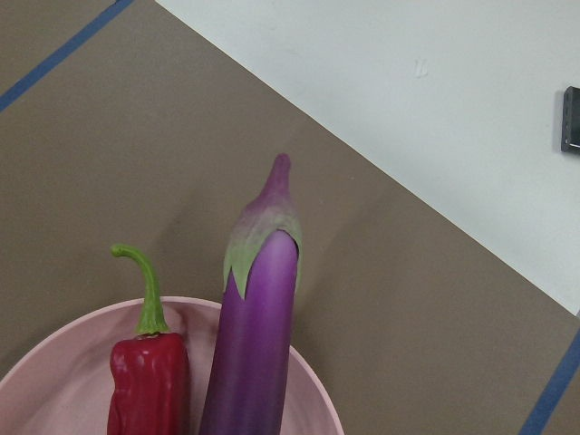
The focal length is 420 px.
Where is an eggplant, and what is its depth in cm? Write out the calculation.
Location: (246, 389)
Edge pixels: (225, 291), (293, 302)
Size in pixels = √((293 − 225)² + (302 − 291)²) = 69 px
True size ≈ 3.2 cm
Distance from the camera = focal length × true size ÷ size in pixels = 420 × 3.2 ÷ 69 = 19.5 cm
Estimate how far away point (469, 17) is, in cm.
44.3
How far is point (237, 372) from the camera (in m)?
0.19
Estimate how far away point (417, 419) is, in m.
0.25
